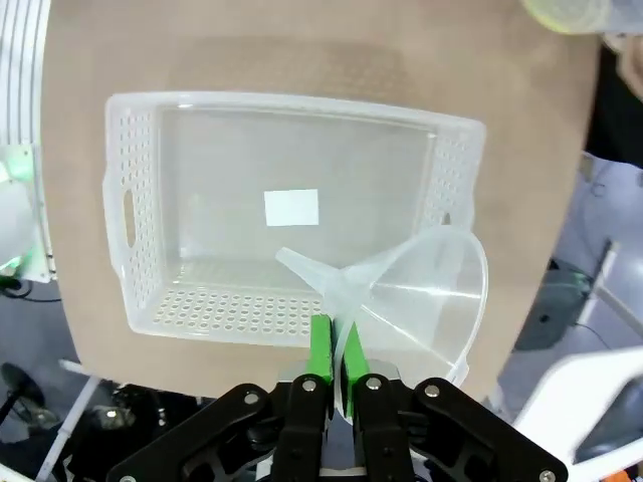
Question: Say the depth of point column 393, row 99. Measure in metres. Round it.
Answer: 0.31 metres

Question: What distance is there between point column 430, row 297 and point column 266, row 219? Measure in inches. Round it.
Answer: 8 inches

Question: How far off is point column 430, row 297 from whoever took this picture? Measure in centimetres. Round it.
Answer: 18 centimetres

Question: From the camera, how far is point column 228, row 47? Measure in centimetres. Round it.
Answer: 28 centimetres

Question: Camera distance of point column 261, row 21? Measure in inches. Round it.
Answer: 11 inches

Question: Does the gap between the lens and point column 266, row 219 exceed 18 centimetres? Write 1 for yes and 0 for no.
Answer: 1

